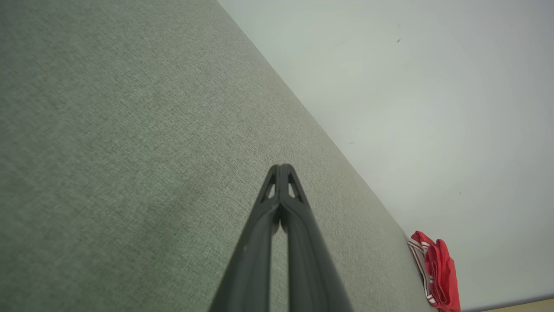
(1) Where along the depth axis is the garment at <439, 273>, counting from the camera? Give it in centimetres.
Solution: 45.2 centimetres
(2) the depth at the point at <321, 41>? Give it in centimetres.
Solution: 51.5 centimetres
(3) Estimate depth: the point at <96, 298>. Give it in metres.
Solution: 0.100 metres
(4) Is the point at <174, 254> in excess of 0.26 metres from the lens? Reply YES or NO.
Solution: NO
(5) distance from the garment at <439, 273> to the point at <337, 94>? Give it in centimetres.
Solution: 50.1 centimetres
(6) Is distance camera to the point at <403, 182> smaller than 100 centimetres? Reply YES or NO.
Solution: YES
